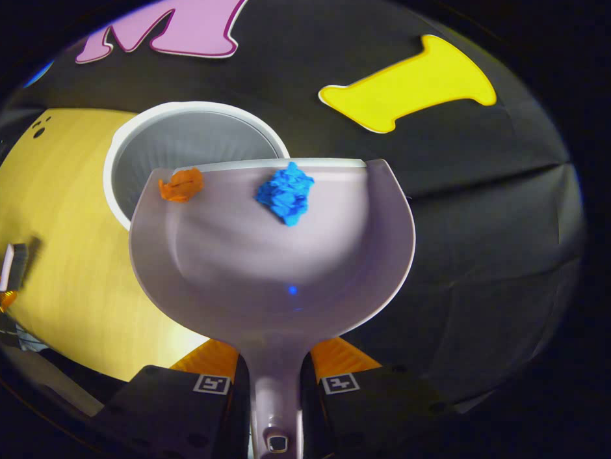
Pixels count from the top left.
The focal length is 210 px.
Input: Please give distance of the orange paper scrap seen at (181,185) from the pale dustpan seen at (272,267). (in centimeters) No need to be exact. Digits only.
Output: 11
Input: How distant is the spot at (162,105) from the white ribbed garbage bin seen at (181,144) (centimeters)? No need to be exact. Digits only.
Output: 9
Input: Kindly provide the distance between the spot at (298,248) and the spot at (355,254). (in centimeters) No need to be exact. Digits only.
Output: 5
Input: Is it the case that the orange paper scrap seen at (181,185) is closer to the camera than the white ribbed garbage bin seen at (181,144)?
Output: yes
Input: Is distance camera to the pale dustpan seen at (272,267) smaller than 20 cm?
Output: yes
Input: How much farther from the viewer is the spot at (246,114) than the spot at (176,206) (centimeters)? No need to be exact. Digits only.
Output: 11
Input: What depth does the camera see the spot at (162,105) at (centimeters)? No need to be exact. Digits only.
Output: 19
